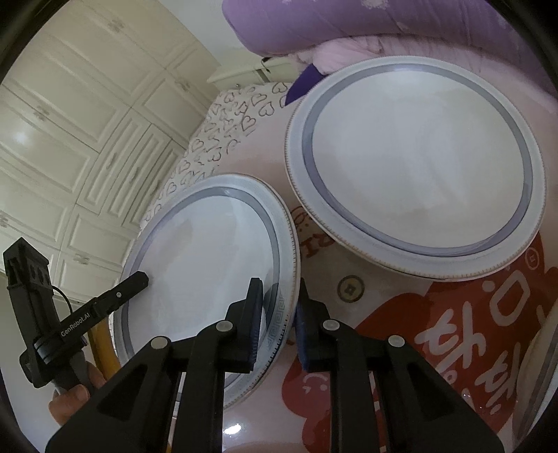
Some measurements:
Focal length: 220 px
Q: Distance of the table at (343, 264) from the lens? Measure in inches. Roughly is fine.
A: About 5 inches.
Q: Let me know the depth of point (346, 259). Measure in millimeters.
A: About 129 millimeters.
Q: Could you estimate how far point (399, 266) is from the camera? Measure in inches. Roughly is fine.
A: About 3 inches.
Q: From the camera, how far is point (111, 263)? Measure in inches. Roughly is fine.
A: About 52 inches.
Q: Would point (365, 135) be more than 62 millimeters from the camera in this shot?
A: Yes.
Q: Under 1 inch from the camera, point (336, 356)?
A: No.
